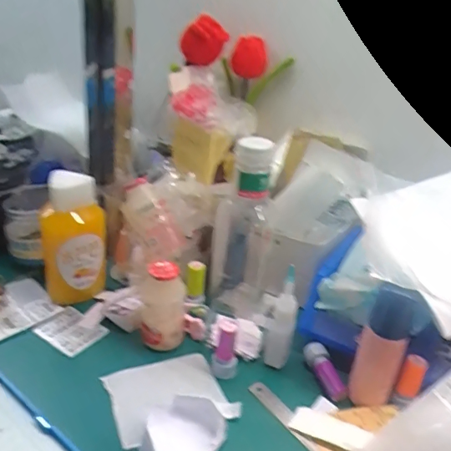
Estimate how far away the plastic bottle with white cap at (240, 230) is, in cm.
55.2
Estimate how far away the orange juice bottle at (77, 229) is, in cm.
55.8
